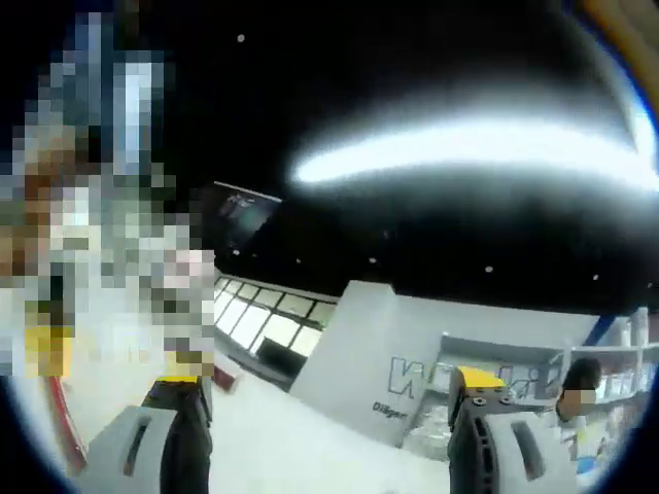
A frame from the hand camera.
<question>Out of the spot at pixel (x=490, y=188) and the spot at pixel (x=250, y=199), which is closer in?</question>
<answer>The spot at pixel (x=250, y=199).</answer>
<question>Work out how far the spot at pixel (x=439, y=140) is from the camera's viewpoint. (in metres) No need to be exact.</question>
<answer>Roughly 1.3 metres.</answer>
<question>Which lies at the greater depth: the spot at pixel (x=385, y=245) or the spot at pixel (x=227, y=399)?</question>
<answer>The spot at pixel (x=385, y=245).</answer>
